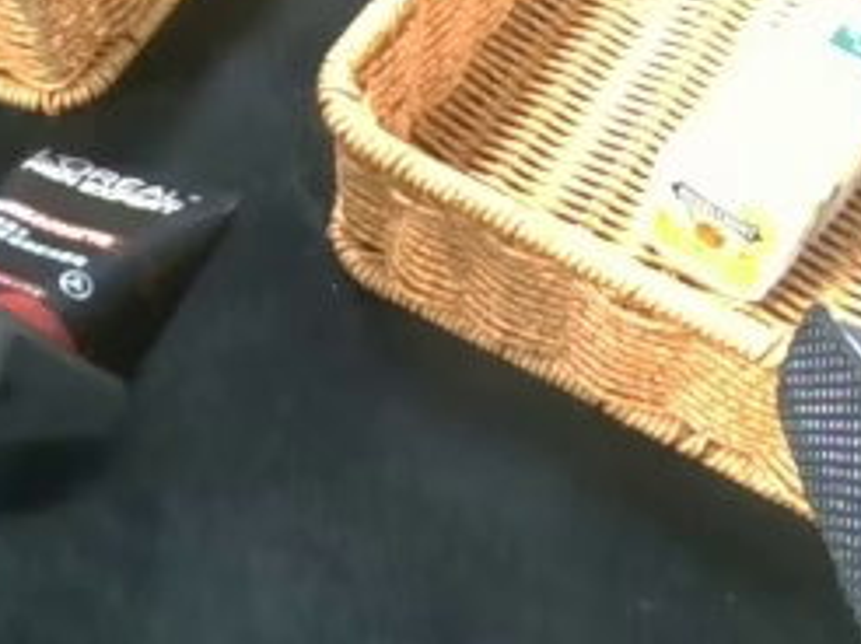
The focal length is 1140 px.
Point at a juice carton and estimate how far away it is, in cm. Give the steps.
Location: (782, 138)
Edge pixels: (719, 82), (850, 187)
Size in the image = sqrt((850 - 719)**2 + (187 - 82)**2) = 168 px
Physical size ~ 4.4 cm
Depth = focal length * physical size / size in the image = 1140 * 4.4 / 168 = 29.9 cm
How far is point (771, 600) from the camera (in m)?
0.295
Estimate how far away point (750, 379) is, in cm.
27.1
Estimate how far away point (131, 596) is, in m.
0.311
